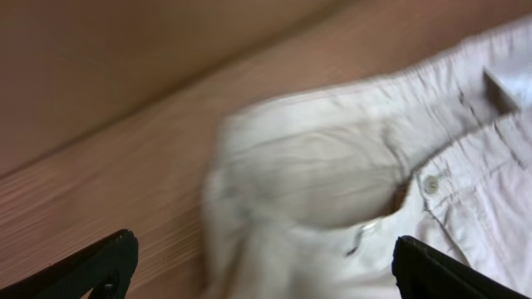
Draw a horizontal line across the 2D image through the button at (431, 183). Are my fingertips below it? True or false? True
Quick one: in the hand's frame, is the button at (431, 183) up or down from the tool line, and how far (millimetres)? Down: 75 mm
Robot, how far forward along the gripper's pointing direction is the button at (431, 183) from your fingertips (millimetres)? About 155 mm
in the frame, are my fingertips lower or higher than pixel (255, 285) Higher
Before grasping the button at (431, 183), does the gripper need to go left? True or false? False
